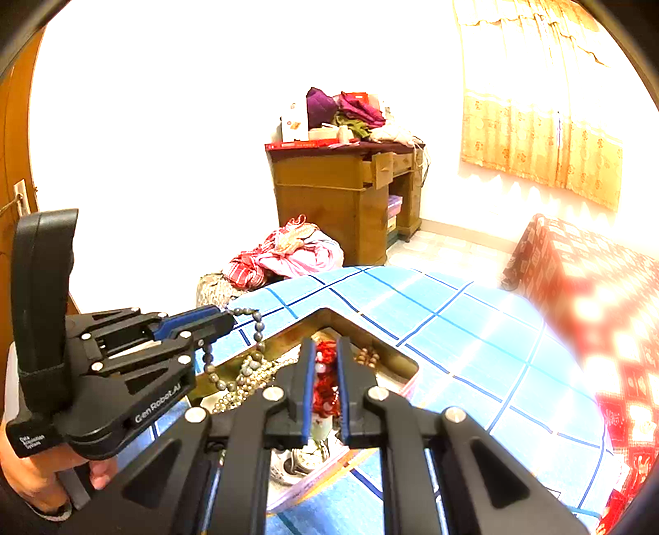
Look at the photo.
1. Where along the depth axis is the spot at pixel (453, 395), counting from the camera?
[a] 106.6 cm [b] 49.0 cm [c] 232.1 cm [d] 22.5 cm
d
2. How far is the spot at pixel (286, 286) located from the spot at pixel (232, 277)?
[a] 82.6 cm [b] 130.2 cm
a
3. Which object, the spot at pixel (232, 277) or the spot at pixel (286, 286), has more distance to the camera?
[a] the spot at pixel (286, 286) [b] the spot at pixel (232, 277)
b
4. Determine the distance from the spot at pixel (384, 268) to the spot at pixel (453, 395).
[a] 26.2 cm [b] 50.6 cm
a
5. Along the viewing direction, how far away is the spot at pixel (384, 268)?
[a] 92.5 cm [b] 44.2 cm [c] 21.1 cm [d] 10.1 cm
b
